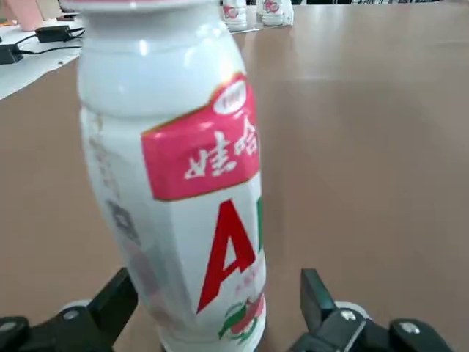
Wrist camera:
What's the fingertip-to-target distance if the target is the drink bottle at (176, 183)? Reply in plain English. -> Right now, the drink bottle at (176, 183) is 0.097m from the gripper tips.
